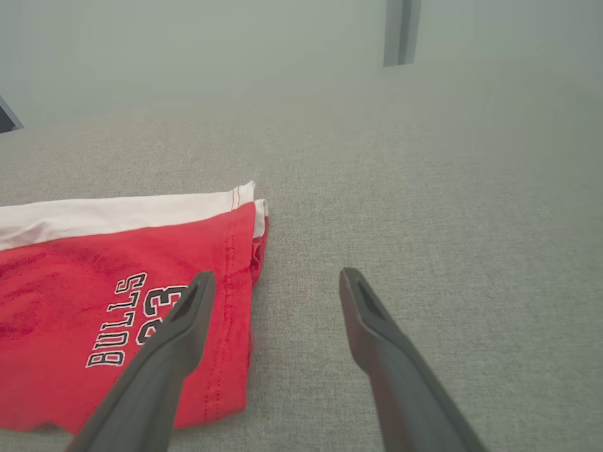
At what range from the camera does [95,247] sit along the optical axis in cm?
19.9

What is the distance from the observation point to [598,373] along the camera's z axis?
0.149 metres

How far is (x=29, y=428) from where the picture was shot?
141 millimetres

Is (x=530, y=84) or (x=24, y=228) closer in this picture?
(x=24, y=228)

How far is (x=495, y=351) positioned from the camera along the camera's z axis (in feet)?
0.526

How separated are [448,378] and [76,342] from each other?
0.670 ft

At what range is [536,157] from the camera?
259 mm

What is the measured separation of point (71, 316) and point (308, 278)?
6.02 inches

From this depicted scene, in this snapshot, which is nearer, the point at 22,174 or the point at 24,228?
the point at 24,228

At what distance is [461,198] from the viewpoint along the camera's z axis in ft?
0.763

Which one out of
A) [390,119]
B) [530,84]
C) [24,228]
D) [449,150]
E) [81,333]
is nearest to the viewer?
[81,333]

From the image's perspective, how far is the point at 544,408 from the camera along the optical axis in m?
0.141

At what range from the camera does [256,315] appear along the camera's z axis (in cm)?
18.1

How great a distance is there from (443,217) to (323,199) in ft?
0.272

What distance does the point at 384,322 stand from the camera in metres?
0.084

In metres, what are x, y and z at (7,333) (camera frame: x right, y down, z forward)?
(-0.188, 0.068, 0.173)

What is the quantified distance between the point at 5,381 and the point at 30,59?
2.849ft

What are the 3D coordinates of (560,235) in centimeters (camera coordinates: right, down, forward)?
(16.3, 0.6, 20.6)

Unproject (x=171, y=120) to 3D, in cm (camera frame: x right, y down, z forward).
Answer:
(-15.7, -12.8, 37.1)

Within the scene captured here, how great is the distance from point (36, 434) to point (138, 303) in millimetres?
95

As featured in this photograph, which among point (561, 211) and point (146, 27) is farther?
point (146, 27)

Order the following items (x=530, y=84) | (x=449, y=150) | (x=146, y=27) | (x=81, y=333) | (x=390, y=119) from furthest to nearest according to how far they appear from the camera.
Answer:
(x=146, y=27)
(x=530, y=84)
(x=390, y=119)
(x=449, y=150)
(x=81, y=333)

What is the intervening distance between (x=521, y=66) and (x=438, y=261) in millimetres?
337
